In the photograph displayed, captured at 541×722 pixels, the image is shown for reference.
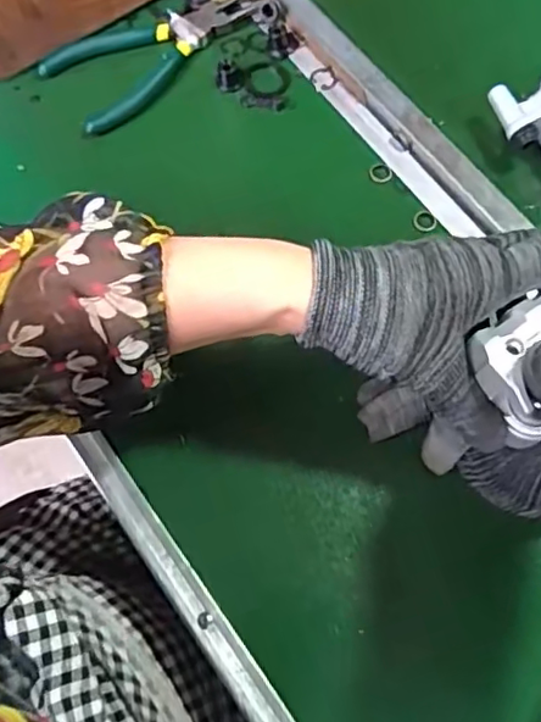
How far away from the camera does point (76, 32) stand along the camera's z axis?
49.2cm

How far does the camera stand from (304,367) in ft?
1.529

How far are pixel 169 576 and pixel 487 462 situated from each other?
0.593 feet

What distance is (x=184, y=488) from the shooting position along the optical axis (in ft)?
1.304

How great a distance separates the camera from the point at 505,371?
30.5 centimetres

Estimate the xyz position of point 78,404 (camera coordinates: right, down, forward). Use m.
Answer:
(-0.089, 0.020, 0.340)

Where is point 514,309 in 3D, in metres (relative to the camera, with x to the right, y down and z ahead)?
(0.120, -0.025, 0.320)

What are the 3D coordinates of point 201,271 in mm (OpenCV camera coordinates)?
(-29, -40, 308)

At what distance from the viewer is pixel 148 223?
31.4cm

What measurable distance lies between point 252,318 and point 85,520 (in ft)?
0.837

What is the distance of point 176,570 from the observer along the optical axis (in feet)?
1.237

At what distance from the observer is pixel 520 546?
37.3 centimetres

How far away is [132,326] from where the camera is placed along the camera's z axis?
0.297 m

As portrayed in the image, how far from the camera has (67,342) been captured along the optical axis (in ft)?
1.021
